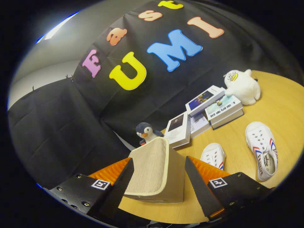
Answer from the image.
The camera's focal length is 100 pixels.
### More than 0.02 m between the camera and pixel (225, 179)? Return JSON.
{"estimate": true}

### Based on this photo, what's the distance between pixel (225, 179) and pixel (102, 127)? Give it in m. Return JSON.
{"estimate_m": 1.195}

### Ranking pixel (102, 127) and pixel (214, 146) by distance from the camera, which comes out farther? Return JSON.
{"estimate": "pixel (102, 127)"}

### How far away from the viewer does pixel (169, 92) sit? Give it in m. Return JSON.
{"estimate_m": 0.850}

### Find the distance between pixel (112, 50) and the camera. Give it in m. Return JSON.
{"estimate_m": 0.783}

